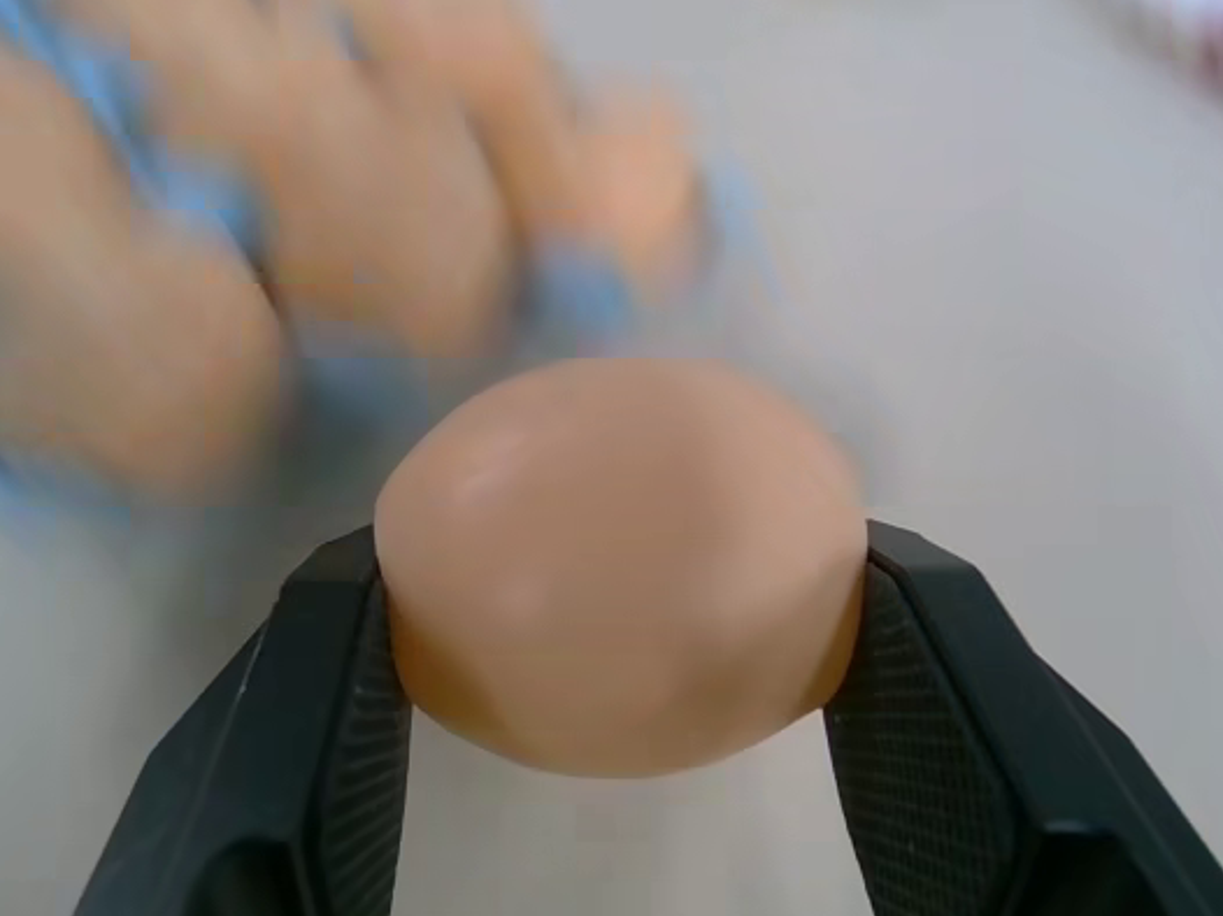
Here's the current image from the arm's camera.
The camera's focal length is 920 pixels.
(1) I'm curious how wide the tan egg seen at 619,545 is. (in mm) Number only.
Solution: 42
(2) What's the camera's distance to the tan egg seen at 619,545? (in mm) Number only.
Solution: 76
